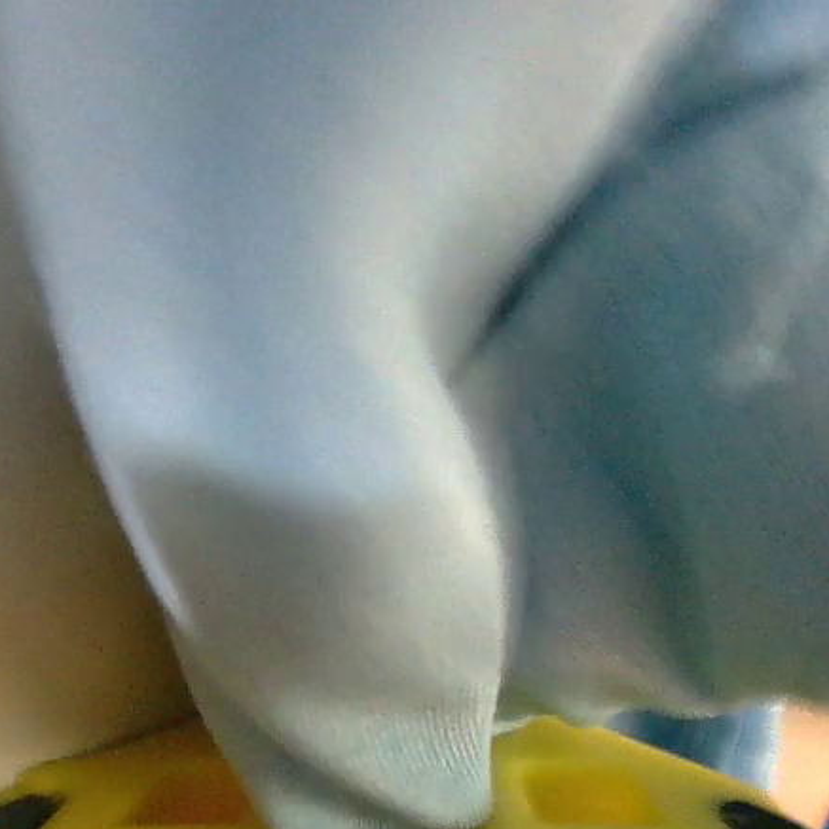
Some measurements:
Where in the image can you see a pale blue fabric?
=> (340,401)
